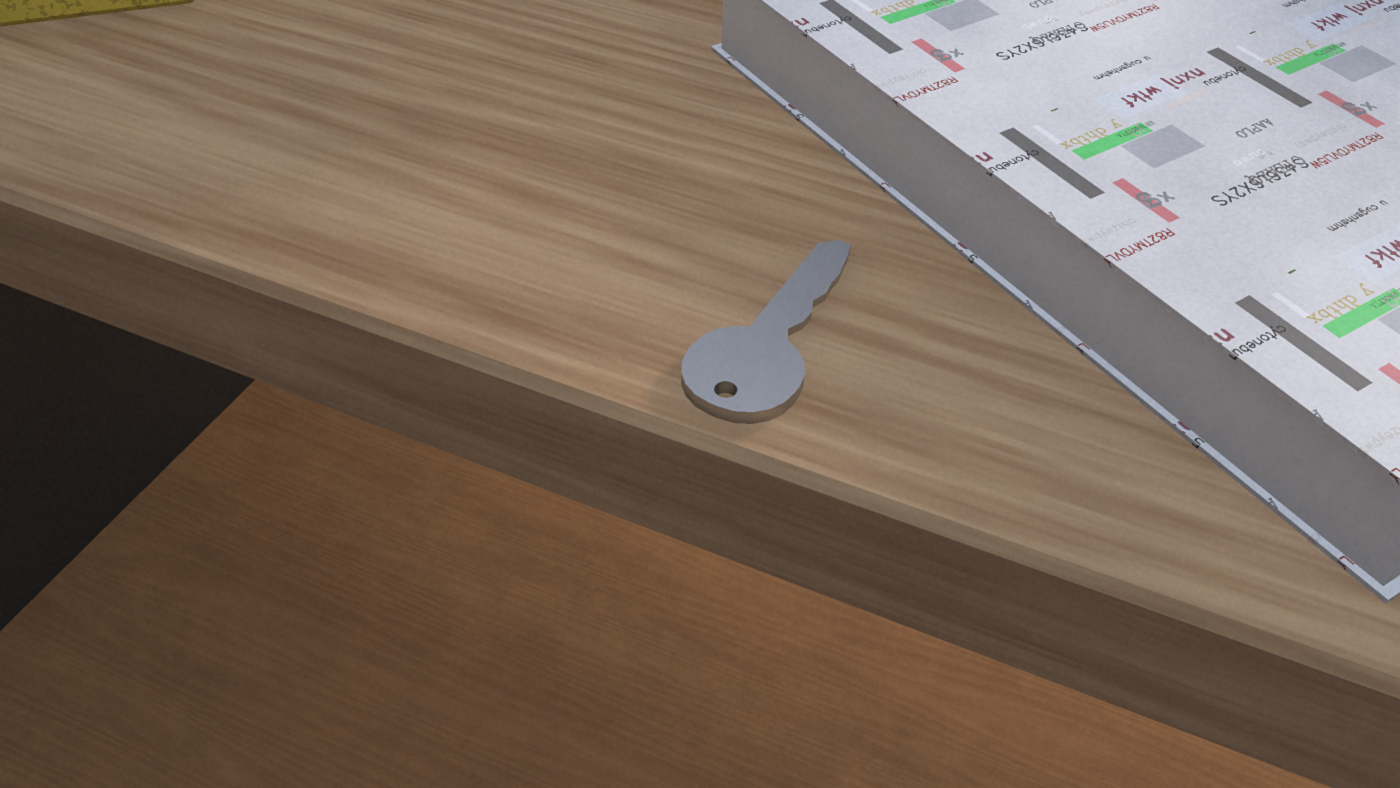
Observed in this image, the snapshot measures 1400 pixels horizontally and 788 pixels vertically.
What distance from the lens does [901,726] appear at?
3.447ft

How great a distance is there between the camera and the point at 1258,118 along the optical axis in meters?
0.253

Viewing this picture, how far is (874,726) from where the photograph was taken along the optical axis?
105.0 centimetres

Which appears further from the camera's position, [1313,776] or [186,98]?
[186,98]

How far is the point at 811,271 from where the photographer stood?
247 millimetres

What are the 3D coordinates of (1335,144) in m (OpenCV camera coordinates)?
(0.119, -0.047, 0.247)

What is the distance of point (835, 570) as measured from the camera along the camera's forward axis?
226mm

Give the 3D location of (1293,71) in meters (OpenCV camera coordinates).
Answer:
(0.119, -0.065, 0.265)

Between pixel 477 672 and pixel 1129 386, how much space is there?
91.5 cm

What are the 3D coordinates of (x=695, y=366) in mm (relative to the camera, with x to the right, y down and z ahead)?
(-1, -5, 227)

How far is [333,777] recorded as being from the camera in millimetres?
1008

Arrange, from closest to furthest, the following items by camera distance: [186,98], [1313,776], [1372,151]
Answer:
[1313,776], [1372,151], [186,98]

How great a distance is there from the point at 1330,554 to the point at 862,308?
0.088m

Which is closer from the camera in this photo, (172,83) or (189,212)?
(189,212)

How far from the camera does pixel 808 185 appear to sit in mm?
270

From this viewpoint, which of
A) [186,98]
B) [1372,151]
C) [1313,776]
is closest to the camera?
[1313,776]

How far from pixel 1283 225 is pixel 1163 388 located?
0.037 m

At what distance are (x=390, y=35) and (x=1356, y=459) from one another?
224 millimetres

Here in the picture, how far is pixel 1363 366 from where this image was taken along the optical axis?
20.4cm

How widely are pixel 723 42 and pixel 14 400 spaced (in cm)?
90.9

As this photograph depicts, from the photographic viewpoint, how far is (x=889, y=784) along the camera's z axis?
1015 mm

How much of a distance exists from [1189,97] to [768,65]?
0.088m
